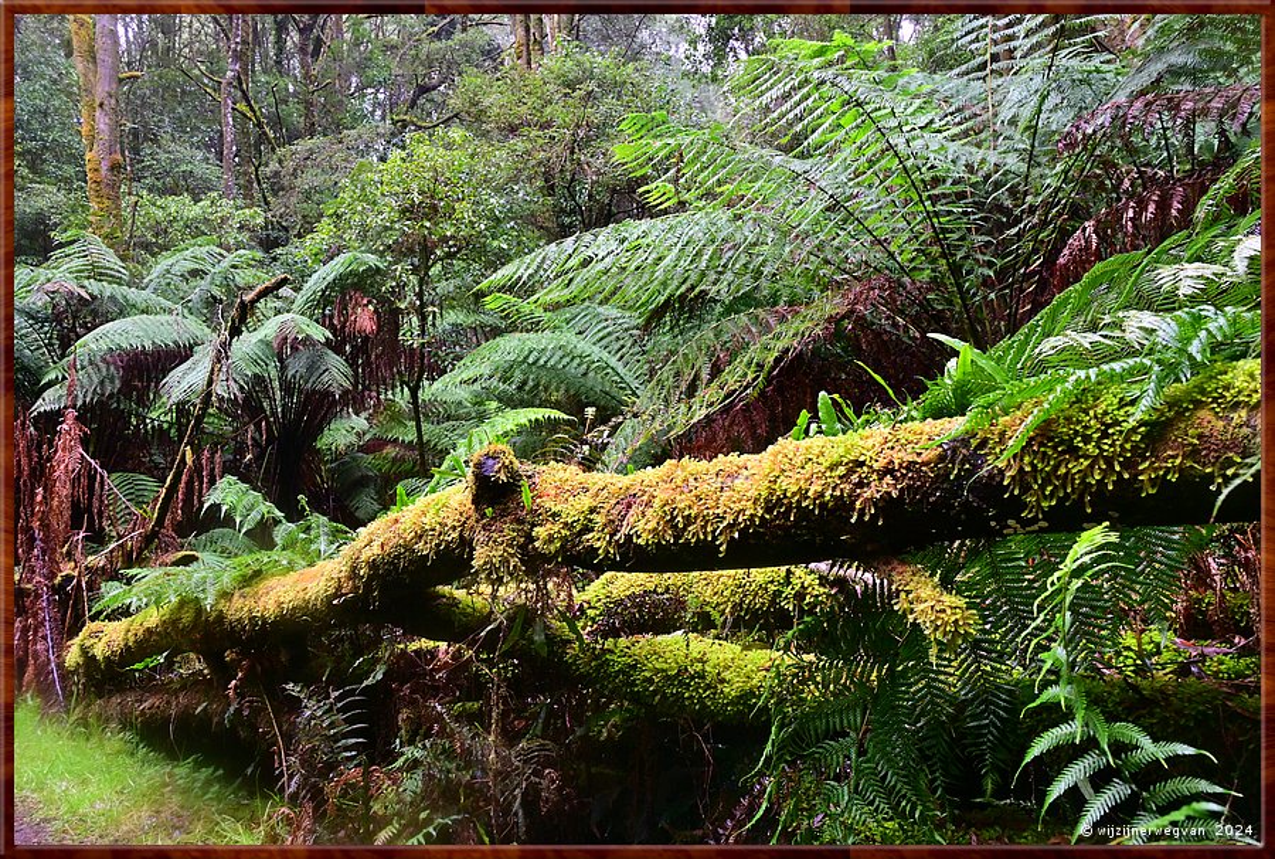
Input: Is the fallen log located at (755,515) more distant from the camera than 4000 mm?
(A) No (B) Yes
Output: A
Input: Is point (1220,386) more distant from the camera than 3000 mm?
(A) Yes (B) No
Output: B
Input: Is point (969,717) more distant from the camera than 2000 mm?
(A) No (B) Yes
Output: B
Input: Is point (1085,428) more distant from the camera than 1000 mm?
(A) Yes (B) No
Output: A
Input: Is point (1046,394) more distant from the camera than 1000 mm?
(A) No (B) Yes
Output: B
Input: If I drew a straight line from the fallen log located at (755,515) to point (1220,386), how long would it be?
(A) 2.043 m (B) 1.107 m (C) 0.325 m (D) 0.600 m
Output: B
